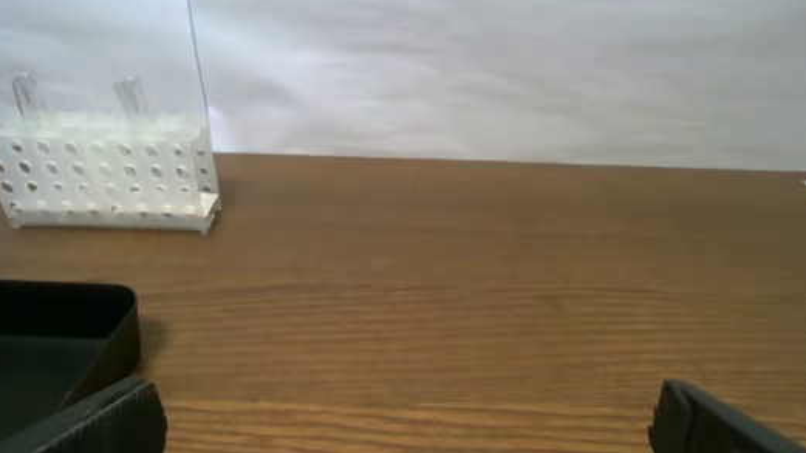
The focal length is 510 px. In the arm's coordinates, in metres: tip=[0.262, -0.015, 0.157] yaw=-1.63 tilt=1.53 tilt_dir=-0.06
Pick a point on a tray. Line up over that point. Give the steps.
Tray: pixel (6, 356)
Where the gripper would land: below the picture
Offset right in the picture ≈ -0.257 m
Offset up in the picture ≈ 0.171 m
Picture right, in the arm's axes = (cos(yaw), sin(yaw)) = (cos(-1.63), sin(-1.63)) = (-0.059, -0.998)
Picture up, in the arm's axes = (-sin(yaw), cos(yaw)) = (0.998, -0.059)
Move = offset right · picture right + offset up · picture up = -0.257 · (-0.059, -0.998) + 0.171 · (0.998, -0.059) = (0.186, 0.246) m
Target = tip + move = (0.262, -0.015) + (0.186, 0.246) = (0.448, 0.231) m
Length of the move = √(0.186² + 0.246²) = 0.308 m
Lined up before the move (within 0.02 m)? 0.308 ≥ 0.02, so no
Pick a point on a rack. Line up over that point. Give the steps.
Rack: pixel (98, 172)
Where the gripper would land: below the picture
Offset right in the picture ≈ -0.267 m
Offset up in the picture ≈ 0.332 m
Picture right, in the arm's axes = (cos(yaw), sin(yaw)) = (cos(-1.63), sin(-1.63)) = (-0.059, -0.998)
Picture up, in the arm's axes = (-sin(yaw), cos(yaw)) = (0.998, -0.059)
Move = offset right · picture right + offset up · picture up = -0.267 · (-0.059, -0.998) + 0.332 · (0.998, -0.059) = (0.347, 0.247) m
Target = tip + move = (0.262, -0.015) + (0.347, 0.247) = (0.609, 0.232) m
Length of the move = √(0.347² + 0.247²) = 0.426 m
Lined up before the move (within 0.02 m)? 0.426 ≥ 0.02, so no
